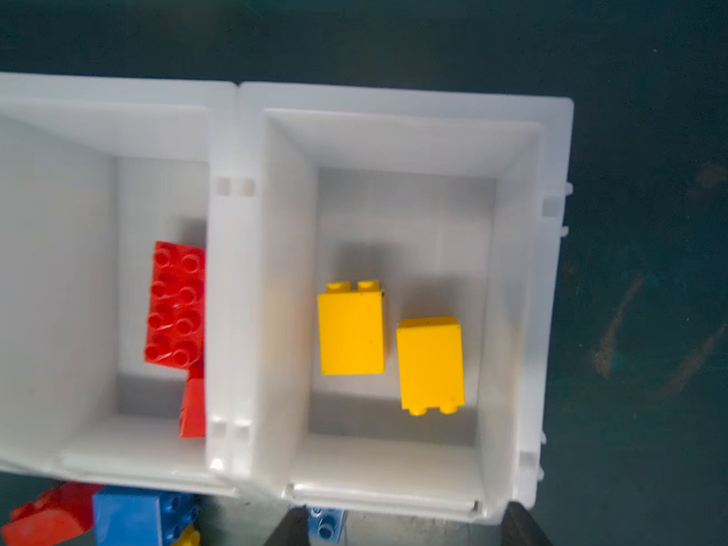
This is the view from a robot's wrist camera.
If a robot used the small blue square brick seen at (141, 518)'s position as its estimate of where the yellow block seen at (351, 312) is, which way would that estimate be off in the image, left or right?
left
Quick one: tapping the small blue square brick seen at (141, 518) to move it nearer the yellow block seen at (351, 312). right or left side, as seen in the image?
left
